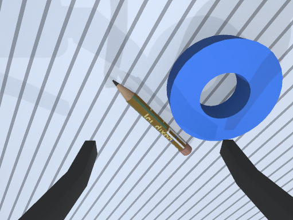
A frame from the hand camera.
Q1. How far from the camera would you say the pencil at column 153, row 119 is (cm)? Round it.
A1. 13 cm.

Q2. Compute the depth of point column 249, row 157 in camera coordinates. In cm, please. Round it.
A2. 17 cm.

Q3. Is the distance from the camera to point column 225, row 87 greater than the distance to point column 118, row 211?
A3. No.

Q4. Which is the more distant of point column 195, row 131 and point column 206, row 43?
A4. Point column 195, row 131.

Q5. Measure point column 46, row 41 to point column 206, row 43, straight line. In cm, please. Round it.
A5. 10 cm.

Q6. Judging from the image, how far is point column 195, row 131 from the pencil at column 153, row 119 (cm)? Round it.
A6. 3 cm.

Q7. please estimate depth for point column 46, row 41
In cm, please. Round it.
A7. 12 cm.

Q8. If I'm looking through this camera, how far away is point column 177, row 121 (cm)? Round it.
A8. 12 cm.

